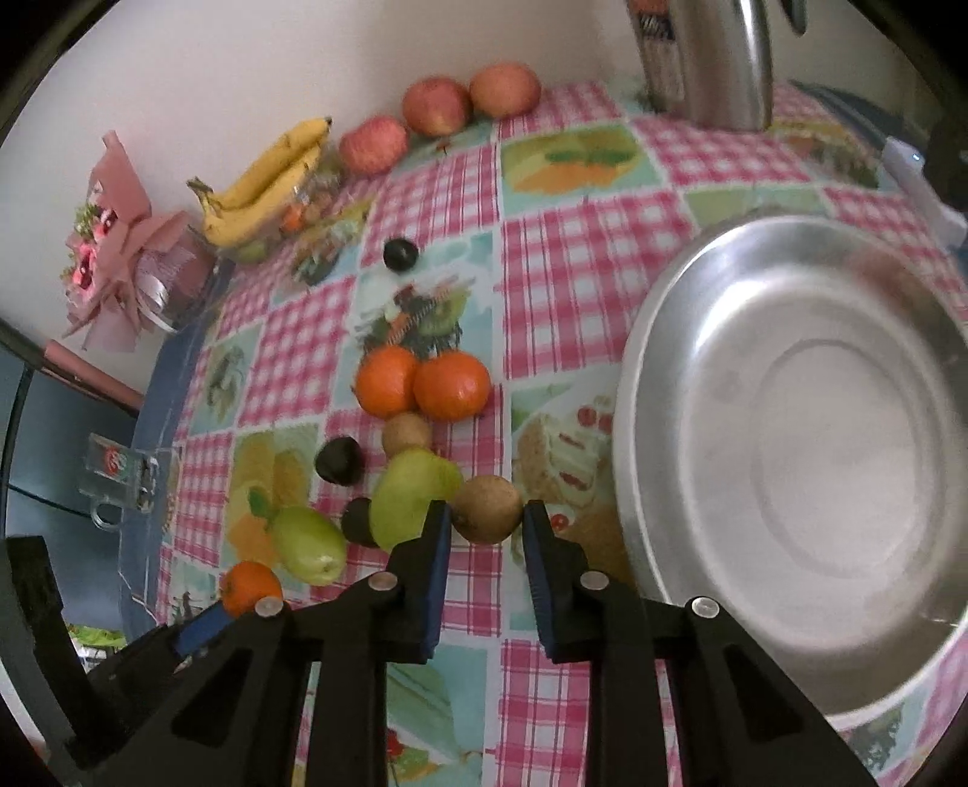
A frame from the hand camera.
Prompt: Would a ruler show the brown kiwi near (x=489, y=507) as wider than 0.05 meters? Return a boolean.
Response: false

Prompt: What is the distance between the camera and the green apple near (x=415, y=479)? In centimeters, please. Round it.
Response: It's about 15 centimeters away.

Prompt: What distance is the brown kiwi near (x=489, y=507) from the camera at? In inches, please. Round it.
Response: 5 inches, roughly.

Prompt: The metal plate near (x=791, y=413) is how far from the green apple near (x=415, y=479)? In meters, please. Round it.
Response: Around 0.17 meters, point to point.

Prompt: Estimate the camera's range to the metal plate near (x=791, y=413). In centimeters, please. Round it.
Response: Depth: 12 centimeters.

